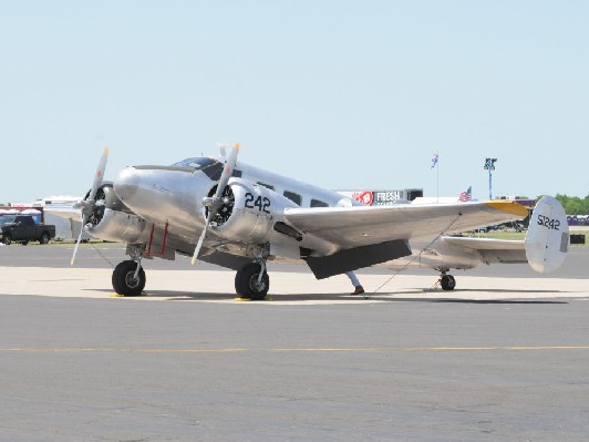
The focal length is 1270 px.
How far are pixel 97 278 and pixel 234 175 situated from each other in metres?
13.8

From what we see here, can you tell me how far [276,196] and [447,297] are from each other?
217 inches

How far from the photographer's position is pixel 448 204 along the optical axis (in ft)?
102

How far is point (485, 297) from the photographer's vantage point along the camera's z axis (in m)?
34.2

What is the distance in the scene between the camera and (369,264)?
35086 mm

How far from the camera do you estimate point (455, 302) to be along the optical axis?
101 feet

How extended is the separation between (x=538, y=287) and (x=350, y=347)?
23.1 metres

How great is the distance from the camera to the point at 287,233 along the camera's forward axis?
109ft

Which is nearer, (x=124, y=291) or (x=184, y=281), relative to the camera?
(x=124, y=291)

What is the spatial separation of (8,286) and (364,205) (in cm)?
1176

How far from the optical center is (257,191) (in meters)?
32.2

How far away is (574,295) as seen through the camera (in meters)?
34.8

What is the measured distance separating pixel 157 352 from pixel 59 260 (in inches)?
1927

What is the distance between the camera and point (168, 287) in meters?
39.6

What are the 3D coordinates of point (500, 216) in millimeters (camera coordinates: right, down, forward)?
(5008, -107, 30882)

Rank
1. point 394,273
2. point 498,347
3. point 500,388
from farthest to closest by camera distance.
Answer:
point 394,273 → point 498,347 → point 500,388

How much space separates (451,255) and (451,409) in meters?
26.6

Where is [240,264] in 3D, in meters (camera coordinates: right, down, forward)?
(-1.55, 1.25, 36.64)

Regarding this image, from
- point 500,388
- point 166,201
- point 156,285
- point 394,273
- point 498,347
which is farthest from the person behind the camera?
point 394,273

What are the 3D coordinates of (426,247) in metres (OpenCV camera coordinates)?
(3.89, 0.78, 37.39)

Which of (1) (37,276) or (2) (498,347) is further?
(1) (37,276)

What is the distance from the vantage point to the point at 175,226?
109ft
